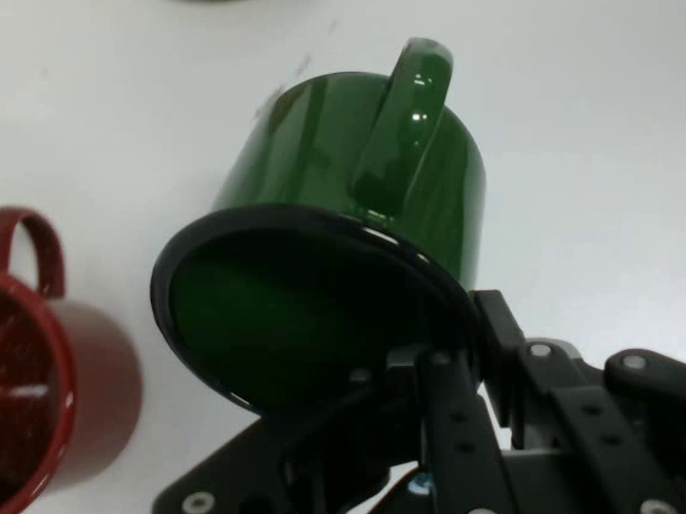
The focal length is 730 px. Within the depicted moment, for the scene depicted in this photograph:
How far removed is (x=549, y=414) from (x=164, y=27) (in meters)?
0.305

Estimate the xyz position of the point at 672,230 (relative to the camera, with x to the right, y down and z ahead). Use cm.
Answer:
(15.0, -1.2, 33.6)

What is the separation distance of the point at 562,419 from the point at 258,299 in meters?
0.121

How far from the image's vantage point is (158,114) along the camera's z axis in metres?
0.359

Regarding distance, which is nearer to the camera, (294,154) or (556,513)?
(556,513)

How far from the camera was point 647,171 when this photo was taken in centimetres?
34.2

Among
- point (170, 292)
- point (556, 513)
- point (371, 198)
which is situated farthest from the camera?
point (170, 292)

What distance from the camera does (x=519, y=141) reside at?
348 mm

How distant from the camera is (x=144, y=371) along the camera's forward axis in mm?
333

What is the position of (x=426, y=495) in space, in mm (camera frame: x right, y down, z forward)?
(12, 36, 110)

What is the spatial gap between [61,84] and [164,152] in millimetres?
63

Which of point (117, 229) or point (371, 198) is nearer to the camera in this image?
point (371, 198)

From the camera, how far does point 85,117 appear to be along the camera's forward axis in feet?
1.182

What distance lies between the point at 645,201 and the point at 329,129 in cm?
21.0

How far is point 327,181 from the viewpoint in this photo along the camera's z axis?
0.559 ft

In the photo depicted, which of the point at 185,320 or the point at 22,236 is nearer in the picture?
the point at 185,320

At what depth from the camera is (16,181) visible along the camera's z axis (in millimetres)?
355

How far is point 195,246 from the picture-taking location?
175 mm

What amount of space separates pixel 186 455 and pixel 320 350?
5.18 inches

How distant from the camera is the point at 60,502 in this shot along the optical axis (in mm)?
327

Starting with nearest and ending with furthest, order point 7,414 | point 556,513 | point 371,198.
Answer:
point 556,513 → point 371,198 → point 7,414

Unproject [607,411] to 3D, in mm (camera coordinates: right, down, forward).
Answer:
(42, 25, 119)

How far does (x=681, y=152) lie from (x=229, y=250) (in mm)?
234
